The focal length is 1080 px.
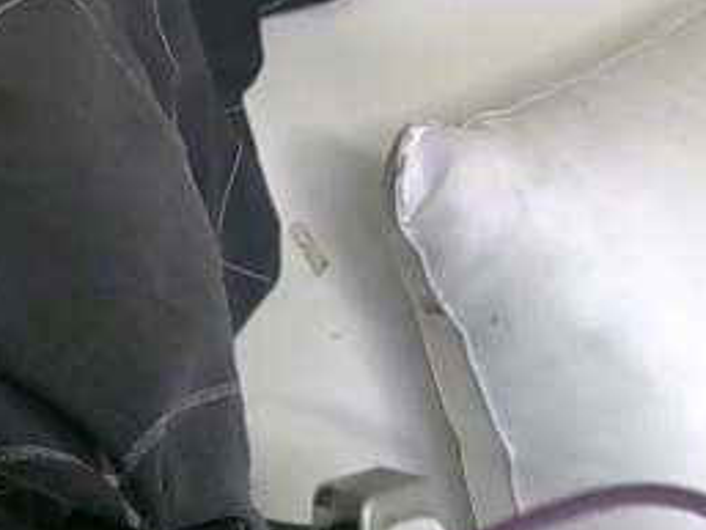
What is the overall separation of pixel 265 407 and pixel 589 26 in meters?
0.301

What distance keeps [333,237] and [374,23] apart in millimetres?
111

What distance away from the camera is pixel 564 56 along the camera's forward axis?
65.0cm

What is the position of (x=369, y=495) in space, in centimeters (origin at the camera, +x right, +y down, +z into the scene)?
(0.5, 7.5, 35.0)

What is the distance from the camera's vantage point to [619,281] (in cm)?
46.9

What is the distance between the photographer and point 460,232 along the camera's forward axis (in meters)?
0.463

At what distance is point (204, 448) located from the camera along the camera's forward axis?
0.132m

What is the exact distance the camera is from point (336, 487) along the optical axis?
36.1 centimetres

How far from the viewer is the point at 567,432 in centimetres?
49.2

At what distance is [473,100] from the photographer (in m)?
0.611

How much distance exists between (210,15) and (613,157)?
19.0 centimetres

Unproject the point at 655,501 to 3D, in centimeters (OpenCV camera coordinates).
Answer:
(13.2, 10.5, 49.0)

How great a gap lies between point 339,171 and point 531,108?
4.19 inches

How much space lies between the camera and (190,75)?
1.509 feet

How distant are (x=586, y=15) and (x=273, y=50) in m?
0.217

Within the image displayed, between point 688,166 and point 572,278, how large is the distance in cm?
7.8

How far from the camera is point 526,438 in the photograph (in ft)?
1.637

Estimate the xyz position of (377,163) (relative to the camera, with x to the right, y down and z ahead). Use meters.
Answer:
(0.011, -0.052, 0.574)
